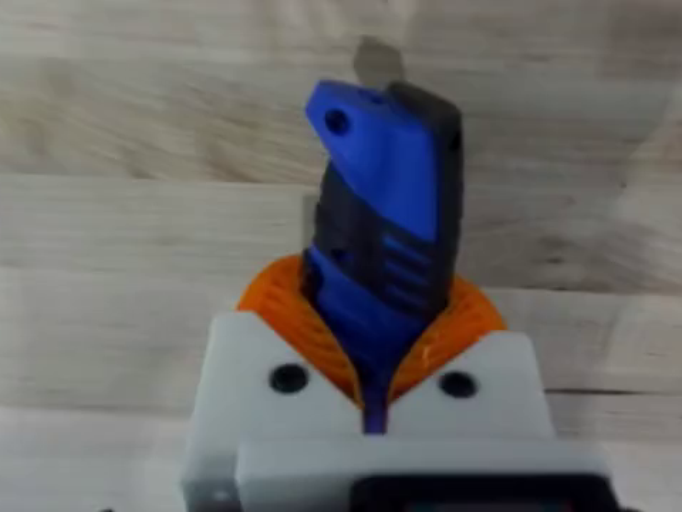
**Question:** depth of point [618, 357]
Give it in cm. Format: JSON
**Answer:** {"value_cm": 24.7}

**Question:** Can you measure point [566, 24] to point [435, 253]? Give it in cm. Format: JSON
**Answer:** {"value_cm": 11.4}

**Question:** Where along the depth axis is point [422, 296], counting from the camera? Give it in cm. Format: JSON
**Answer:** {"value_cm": 13.0}

